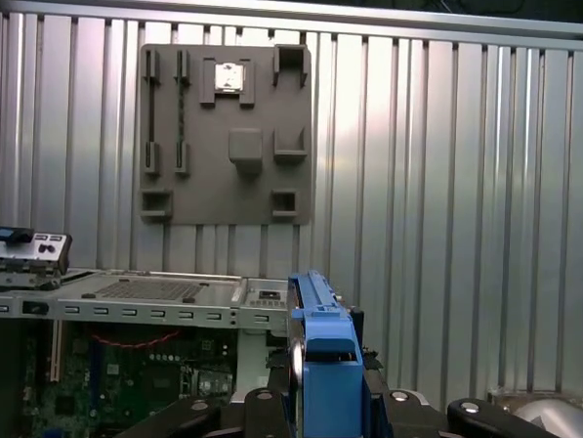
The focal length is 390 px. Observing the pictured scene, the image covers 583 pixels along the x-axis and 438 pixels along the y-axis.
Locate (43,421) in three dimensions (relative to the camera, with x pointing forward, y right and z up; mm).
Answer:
(442, -289, -236)

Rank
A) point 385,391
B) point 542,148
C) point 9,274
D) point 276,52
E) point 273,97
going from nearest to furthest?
point 385,391
point 9,274
point 276,52
point 273,97
point 542,148

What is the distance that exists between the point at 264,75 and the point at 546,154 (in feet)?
1.257

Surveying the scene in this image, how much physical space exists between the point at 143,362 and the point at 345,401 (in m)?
0.390

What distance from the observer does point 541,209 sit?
50.6 centimetres

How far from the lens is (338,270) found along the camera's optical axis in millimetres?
485

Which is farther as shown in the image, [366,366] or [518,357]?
[518,357]

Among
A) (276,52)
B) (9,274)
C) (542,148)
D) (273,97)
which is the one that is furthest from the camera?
(542,148)

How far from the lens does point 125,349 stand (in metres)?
0.449

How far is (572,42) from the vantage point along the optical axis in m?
0.510

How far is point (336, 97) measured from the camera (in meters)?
0.489

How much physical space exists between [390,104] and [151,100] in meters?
0.294

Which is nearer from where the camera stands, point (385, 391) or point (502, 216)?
point (385, 391)

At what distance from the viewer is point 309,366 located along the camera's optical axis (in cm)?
13.0

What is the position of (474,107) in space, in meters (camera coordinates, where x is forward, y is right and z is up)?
(0.501, 0.237, 0.145)

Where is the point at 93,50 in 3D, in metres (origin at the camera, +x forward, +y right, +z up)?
(0.468, -0.241, 0.205)

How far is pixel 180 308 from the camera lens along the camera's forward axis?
30.2 centimetres

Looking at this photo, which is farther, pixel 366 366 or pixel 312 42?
pixel 312 42

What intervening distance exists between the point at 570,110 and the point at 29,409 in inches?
30.36

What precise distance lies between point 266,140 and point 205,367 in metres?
0.280

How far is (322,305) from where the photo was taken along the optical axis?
16.6 centimetres

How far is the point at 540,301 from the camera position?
0.503 meters

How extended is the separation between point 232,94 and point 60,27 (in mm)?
223
